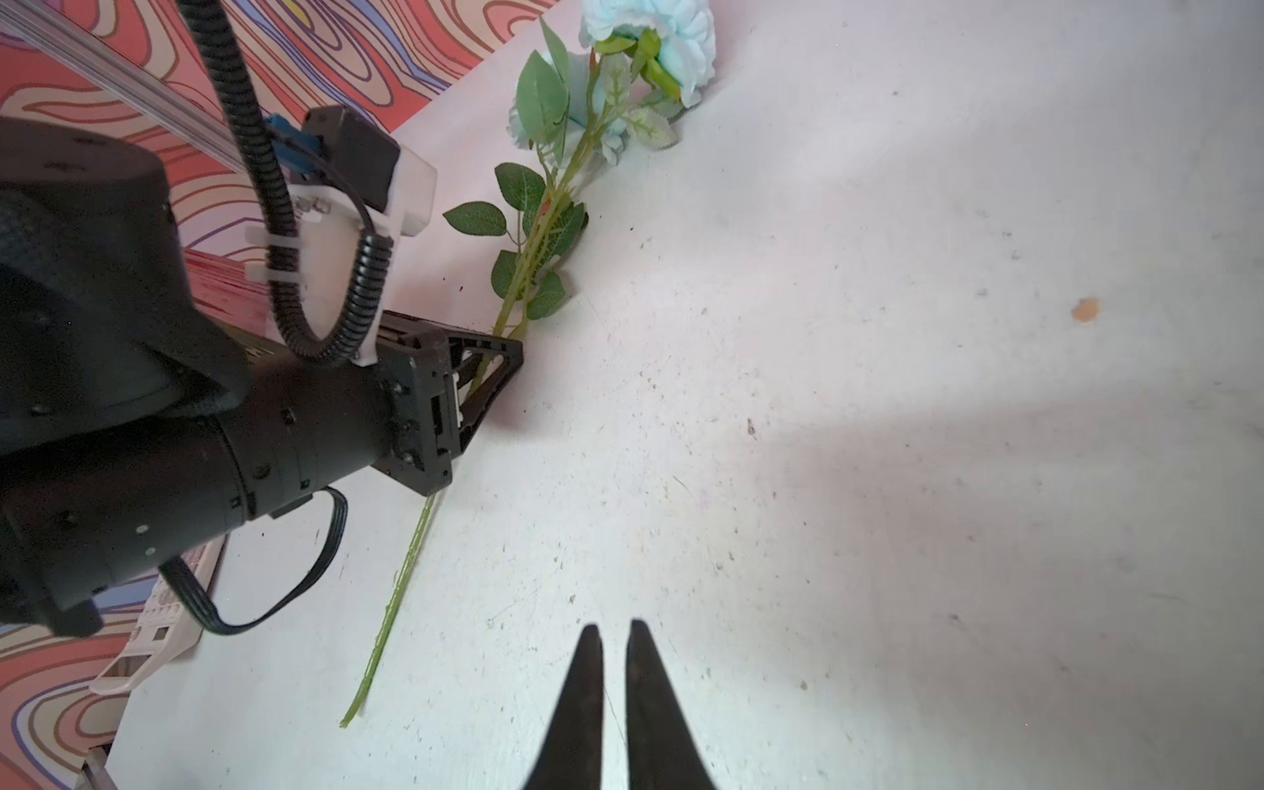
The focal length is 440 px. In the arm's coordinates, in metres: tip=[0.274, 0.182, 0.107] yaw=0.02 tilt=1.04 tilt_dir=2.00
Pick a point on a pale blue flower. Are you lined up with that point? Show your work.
Pale blue flower: pixel (691, 47)
Spot straight below the gripper: (744, 632)
Error right in the image ≈ 0.023 m (as if seen from straight overhead; perspective puts the point's pixel left of the landing spot)
Error up in the image ≈ 0.263 m
Image right, in the arm's axes = (cos(yaw), sin(yaw)) = (cos(0.02), sin(0.02)) = (1.000, 0.020)
Image up, in the arm's axes = (-sin(yaw), cos(yaw)) = (-0.020, 1.000)
Move = error right × image right + error up × image up = 0.023 × (1.000, 0.020) + 0.263 × (-0.020, 1.000) = (0.018, 0.263) m
New position = tip + move = (0.274, 0.182) + (0.018, 0.263) = (0.292, 0.445) m
Length of the move = √(0.018² + 0.263²) = 0.264 m
Lined up (within 0.02 m)? 0.264 ≥ 0.02, so no
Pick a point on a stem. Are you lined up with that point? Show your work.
Stem: pixel (423, 522)
Spot straight below the gripper: (744, 632)
Error right in the image ≈ -0.198 m
Error up in the image ≈ 0.058 m
Image right, in the arm's axes = (cos(yaw), sin(yaw)) = (cos(0.02), sin(0.02)) = (1.000, 0.020)
Image up, in the arm's axes = (-sin(yaw), cos(yaw)) = (-0.020, 1.000)
Move = error right × image right + error up × image up = -0.198 × (1.000, 0.020) + 0.058 × (-0.020, 1.000) = (-0.199, 0.054) m
New position = tip + move = (0.274, 0.182) + (-0.199, 0.054) = (0.075, 0.236) m
Length of the move = √((-0.199)² + 0.054²) = 0.206 m
Lined up (within 0.02 m)? 0.206 ≥ 0.02, so no
